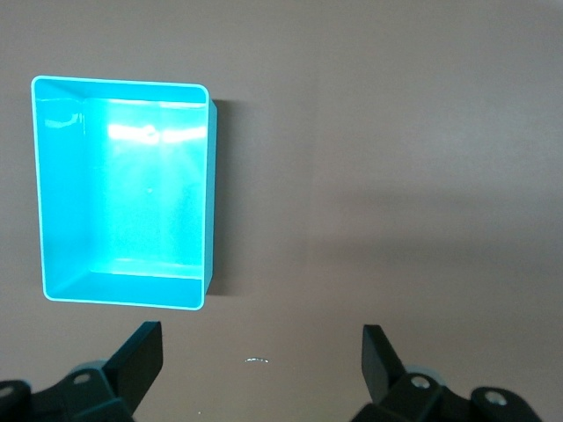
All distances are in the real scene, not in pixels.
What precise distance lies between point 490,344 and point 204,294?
1.711 ft

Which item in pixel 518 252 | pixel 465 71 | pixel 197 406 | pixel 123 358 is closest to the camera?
pixel 123 358

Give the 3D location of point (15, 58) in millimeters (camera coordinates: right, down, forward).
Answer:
(-432, -251, 544)

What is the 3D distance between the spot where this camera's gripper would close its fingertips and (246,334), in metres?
0.484

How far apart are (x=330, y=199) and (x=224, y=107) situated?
230 millimetres

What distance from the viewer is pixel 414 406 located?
0.306 ft

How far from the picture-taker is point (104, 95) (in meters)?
0.532

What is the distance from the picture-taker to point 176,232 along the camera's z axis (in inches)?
23.20

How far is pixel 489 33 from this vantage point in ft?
1.741

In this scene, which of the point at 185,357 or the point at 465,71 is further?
the point at 185,357

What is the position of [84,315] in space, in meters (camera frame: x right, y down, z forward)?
(-0.365, 0.183, 0.617)

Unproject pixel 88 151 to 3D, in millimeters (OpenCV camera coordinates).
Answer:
(-328, -106, 567)

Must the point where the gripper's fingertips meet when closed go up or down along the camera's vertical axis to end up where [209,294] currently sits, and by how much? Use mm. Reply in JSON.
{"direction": "down", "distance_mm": 81}

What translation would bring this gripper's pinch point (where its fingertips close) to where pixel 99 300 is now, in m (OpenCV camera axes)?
(-0.265, 0.066, 0.342)

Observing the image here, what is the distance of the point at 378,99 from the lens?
0.549 m

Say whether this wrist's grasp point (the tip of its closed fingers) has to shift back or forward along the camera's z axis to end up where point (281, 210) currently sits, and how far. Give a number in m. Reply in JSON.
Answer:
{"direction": "forward", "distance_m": 0.416}

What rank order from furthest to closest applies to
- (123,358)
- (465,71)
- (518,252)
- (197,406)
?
(197,406), (518,252), (465,71), (123,358)

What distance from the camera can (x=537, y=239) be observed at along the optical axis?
1.917 feet

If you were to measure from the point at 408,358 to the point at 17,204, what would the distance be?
74.7 centimetres

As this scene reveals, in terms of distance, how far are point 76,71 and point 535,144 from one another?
759 millimetres

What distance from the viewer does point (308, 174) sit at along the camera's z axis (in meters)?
0.570

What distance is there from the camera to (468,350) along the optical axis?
62.0 centimetres

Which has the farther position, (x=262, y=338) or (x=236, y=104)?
(x=262, y=338)

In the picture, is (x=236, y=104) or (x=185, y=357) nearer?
(x=236, y=104)

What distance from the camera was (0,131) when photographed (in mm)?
563

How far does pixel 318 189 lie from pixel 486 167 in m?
0.283

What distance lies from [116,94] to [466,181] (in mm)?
581
